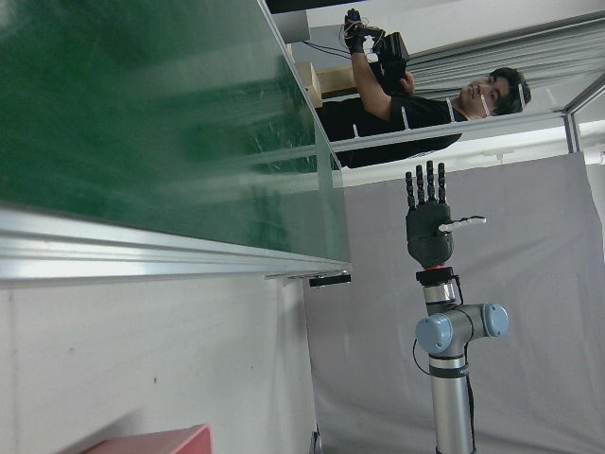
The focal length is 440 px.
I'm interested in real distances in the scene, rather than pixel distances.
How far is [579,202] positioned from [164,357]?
51.60 inches

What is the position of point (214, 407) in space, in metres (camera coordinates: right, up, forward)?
(-0.144, -0.288, 0.697)

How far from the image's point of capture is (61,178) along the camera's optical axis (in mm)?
132

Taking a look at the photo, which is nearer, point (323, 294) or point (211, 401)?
point (211, 401)

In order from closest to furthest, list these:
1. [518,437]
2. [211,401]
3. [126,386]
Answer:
[126,386]
[211,401]
[518,437]

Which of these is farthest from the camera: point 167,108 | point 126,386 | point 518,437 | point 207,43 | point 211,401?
point 518,437

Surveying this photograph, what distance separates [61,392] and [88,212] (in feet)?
1.072

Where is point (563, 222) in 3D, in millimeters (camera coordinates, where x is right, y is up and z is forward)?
(802, 12, 1344)

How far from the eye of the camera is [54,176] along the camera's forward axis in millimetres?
129

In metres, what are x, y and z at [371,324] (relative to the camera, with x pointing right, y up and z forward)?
(0.221, -0.321, 1.425)

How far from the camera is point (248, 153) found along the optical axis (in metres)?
0.333

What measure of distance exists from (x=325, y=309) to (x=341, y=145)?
1.858 ft

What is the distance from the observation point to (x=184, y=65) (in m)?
0.232

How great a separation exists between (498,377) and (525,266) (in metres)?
0.354

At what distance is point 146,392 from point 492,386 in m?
1.163

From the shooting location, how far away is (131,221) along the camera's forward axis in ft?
0.547

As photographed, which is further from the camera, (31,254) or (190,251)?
(190,251)

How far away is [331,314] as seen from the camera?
57.41 inches

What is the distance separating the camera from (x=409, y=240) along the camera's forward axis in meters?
1.120

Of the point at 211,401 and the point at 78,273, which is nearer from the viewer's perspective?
the point at 78,273

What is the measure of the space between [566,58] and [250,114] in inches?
103.94

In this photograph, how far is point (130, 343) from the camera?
49.9 centimetres

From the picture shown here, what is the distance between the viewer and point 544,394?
1311 millimetres
